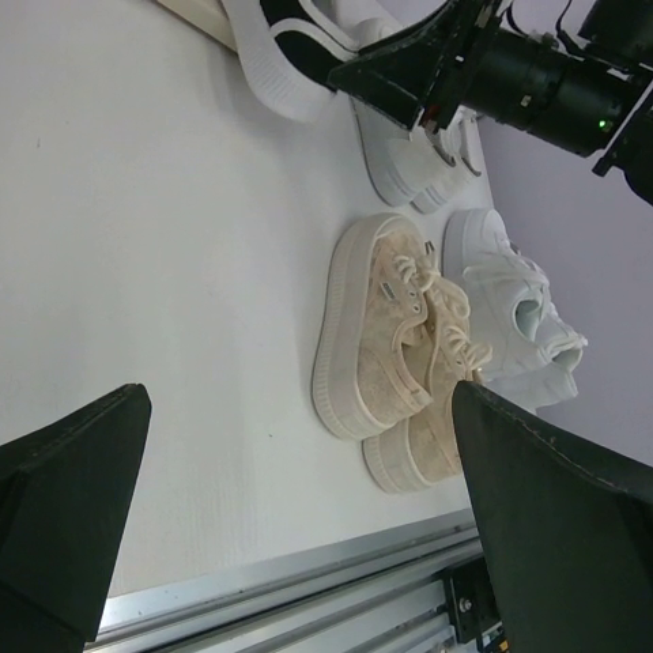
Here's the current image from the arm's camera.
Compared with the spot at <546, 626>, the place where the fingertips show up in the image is higher.
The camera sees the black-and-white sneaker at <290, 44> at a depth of 40.8 cm.
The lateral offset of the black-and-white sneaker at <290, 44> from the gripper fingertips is 0.8 cm left.
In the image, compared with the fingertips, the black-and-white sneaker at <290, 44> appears higher.
